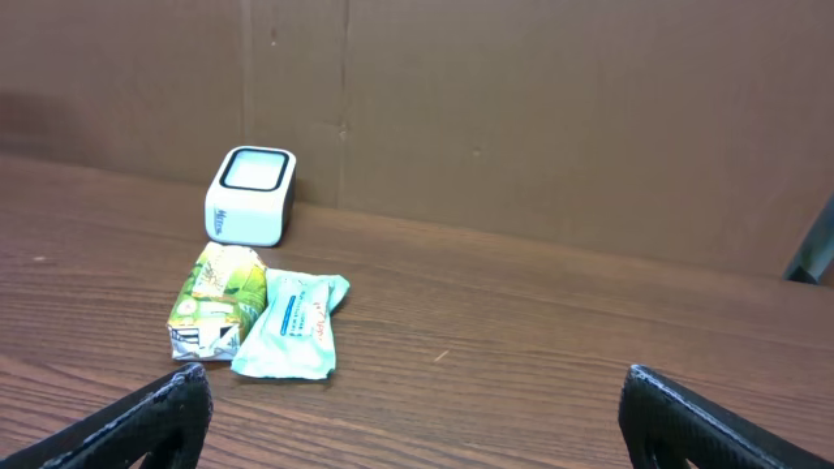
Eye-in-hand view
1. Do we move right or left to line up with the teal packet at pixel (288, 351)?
Left.
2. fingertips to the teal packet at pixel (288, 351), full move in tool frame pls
9.8 cm left, 14.9 cm down and 18.8 cm forward.
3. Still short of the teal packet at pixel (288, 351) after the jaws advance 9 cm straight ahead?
Yes.
